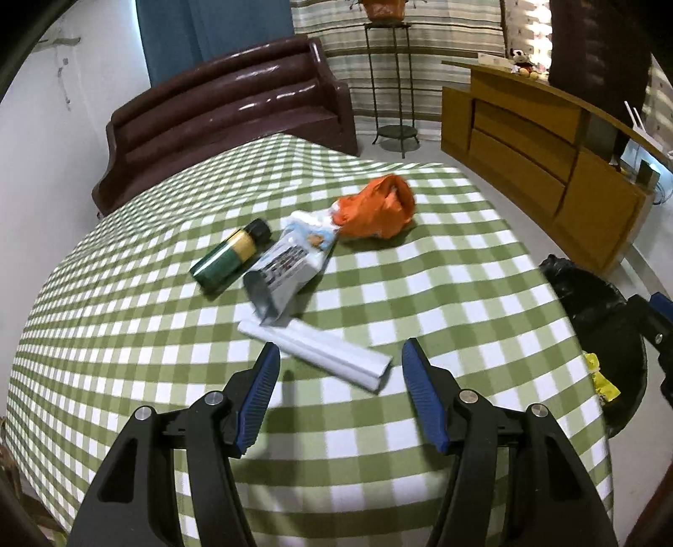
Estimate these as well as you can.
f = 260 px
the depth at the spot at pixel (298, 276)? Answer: About 148 millimeters.
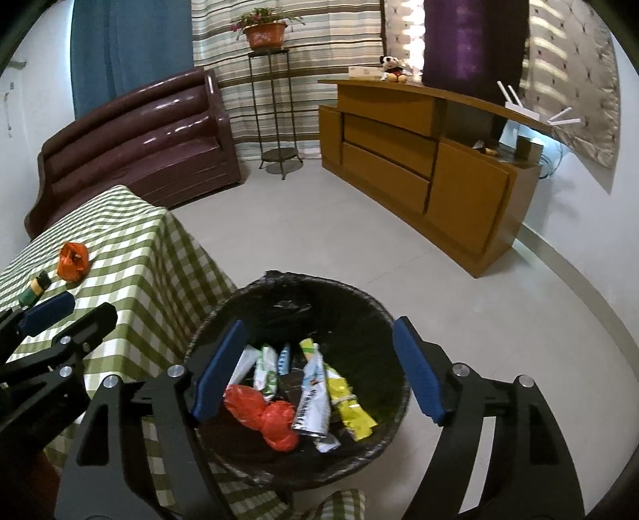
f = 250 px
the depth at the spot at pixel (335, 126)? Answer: About 1361 millimeters.
